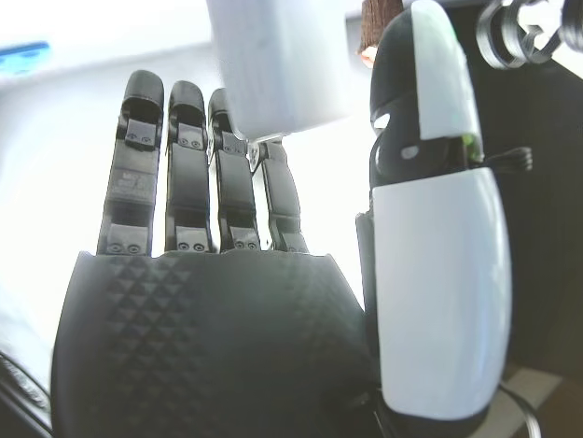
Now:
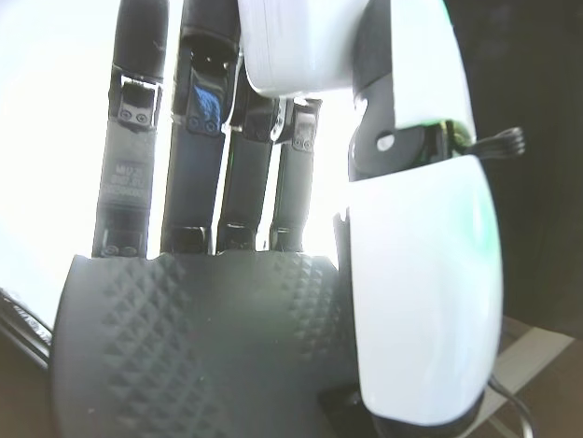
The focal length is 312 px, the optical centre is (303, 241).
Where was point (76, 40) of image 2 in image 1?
[81, 122]
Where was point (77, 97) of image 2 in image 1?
[78, 168]
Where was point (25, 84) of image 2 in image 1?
[33, 158]
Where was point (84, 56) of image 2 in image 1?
[86, 135]
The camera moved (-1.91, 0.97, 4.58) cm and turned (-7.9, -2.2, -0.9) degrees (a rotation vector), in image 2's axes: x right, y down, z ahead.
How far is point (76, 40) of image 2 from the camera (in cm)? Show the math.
Match in image 1: (81, 122)
Lens distortion: too large to triangulate
Estimated depth ~ 31.3 cm
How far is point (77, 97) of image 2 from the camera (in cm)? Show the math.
Match in image 1: (78, 168)
Lens distortion: too large to triangulate
Estimated depth ~ 33.0 cm
